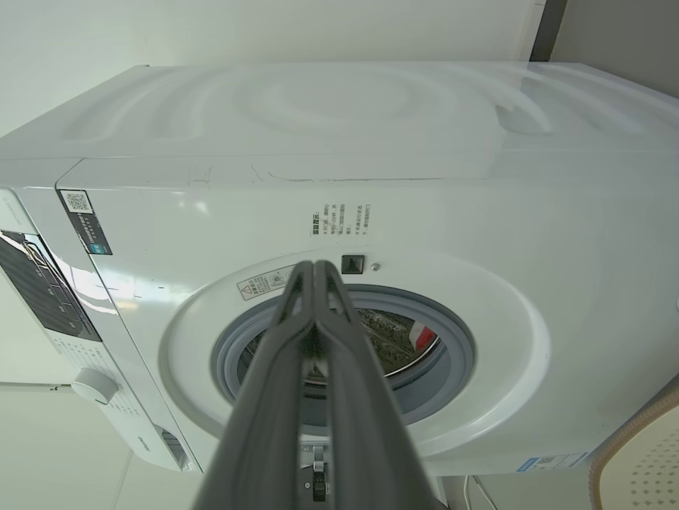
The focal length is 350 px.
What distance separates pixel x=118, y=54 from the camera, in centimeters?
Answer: Estimated at 65.9 centimeters.
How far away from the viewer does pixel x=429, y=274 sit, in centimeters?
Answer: 36.0 centimeters or so.
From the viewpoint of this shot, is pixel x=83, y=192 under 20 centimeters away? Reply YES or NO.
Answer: NO
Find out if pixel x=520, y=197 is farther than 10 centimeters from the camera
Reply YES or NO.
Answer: YES
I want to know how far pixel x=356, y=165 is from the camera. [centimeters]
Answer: It's about 28.8 centimeters away.
